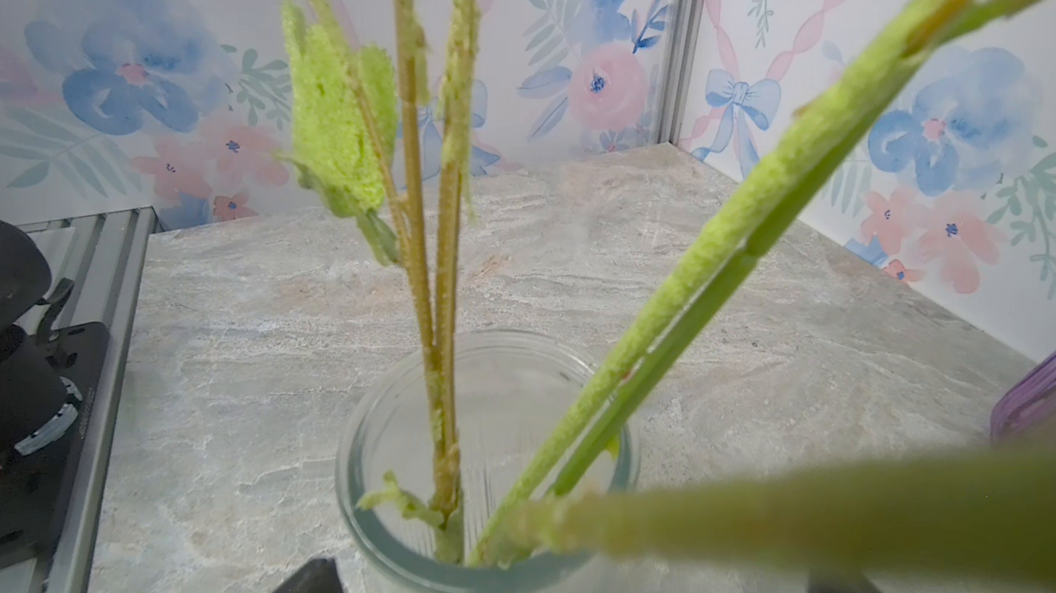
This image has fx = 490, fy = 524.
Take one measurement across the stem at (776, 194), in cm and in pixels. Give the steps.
Physical size: about 1.0 cm
Edge pixels: (752, 172), (797, 213)
Apparent size = sqrt((797 - 752)^2 + (213 - 172)^2) = 61 px
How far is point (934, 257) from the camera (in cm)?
53.9
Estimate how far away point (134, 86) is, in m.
0.503
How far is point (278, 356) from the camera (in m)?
0.403
